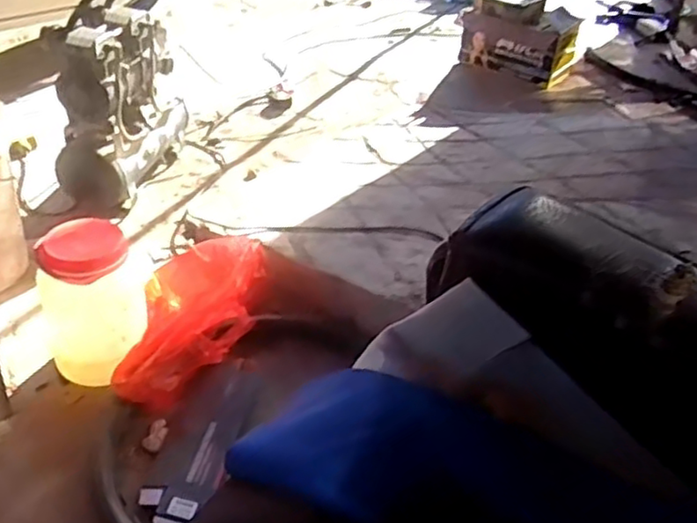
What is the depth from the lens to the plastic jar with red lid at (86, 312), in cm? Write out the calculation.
Opposite edges: (91, 217), (91, 386)
Real size parallel to the image plane ≈ 29.2 cm
Size in pixels = 386 - 217 = 169 px
Focal length ≈ 680 px
Depth = focal length · real size / size in pixels = 680 · 29.2 / 169 = 117.5 cm
